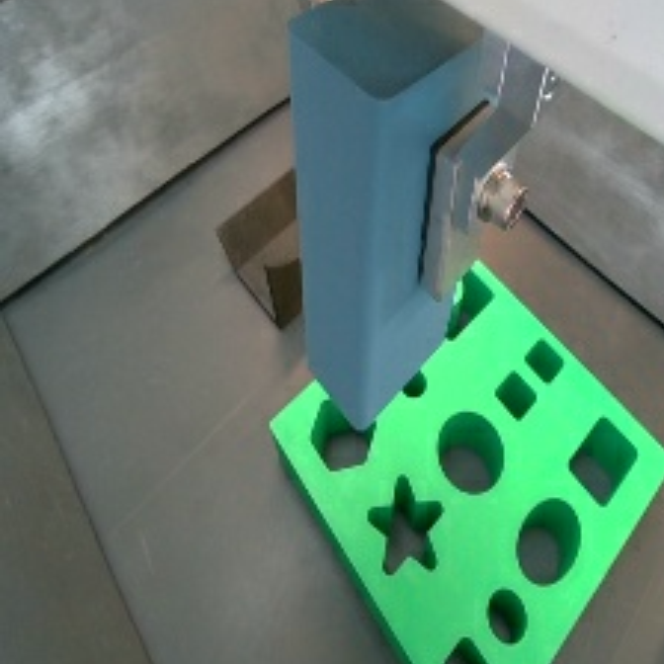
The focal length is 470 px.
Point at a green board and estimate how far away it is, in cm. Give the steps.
Location: (478, 517)
Opposite edges: (358, 582), (612, 397)
Size in pixels = √((612 − 358)² + (582 − 397)²) = 314 px
Real size ≈ 23.6 cm
Depth = focal length × real size / size in pixels = 470 × 23.6 / 314 = 35.3 cm
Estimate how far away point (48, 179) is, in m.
0.51
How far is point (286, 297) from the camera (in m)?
0.46
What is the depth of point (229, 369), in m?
0.46
